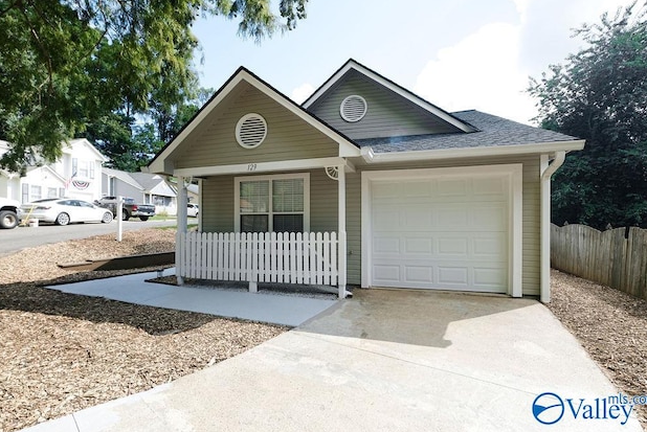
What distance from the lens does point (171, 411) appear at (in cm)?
237

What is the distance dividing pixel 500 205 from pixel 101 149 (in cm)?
5192

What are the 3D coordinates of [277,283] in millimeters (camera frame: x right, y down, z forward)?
(-959, 1434, 6795)

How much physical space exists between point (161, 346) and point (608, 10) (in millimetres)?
23805

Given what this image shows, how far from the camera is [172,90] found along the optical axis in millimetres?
5716

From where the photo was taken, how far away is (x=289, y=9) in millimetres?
5570

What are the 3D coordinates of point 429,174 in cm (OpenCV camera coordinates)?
(209, -83, 632)

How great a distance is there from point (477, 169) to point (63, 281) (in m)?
8.86

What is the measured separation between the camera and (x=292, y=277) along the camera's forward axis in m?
6.00

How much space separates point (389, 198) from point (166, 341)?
471cm

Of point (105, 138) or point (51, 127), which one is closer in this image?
point (51, 127)

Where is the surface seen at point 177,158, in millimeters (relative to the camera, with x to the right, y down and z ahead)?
(-3043, -1203, 6700)

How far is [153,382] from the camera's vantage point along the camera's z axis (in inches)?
111

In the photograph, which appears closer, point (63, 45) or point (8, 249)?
point (63, 45)

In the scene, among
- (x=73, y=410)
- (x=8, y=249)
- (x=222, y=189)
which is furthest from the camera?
(x=8, y=249)

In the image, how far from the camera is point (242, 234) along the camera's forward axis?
6.26m

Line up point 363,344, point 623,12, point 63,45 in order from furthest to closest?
point 623,12 → point 63,45 → point 363,344

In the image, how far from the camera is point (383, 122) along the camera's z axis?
7.62 m

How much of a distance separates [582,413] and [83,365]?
4321mm

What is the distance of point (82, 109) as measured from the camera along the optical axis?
543cm

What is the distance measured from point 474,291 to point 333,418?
4811mm

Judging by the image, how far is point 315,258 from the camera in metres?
5.97

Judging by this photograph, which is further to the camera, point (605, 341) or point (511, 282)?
point (511, 282)
